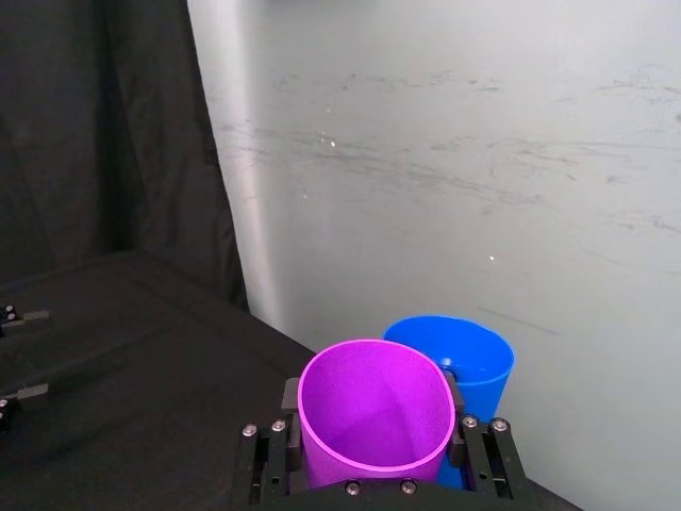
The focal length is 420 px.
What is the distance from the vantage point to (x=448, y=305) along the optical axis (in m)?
0.706

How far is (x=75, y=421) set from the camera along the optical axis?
0.406 metres

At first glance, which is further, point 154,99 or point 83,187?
point 154,99

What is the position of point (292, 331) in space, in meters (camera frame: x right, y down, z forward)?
(-0.124, 0.196, 1.092)

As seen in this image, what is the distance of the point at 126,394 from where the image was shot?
44.0 centimetres

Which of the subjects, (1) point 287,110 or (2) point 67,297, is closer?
(2) point 67,297

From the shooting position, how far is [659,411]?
530mm

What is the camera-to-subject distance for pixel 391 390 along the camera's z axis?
16.1 cm

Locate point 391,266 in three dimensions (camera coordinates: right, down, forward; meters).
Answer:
(0.094, 0.019, 0.769)

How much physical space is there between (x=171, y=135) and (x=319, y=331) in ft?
1.767

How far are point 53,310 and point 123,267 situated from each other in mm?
150

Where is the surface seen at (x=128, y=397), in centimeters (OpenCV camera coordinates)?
(-22.1, 14.8, 43.5)

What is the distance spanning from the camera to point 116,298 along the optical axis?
0.636 m

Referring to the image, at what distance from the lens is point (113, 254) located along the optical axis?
79.3 centimetres

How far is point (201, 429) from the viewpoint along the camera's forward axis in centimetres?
39.3

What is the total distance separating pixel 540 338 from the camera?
2.002 feet

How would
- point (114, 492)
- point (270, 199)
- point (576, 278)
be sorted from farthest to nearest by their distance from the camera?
point (270, 199) > point (576, 278) > point (114, 492)

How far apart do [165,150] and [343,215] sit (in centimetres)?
38.4

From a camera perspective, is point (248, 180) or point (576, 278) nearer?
point (576, 278)

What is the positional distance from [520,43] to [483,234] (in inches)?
10.03

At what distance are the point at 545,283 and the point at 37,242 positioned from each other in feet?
2.720

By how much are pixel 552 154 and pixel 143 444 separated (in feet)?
1.817

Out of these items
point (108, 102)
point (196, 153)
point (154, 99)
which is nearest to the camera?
point (108, 102)
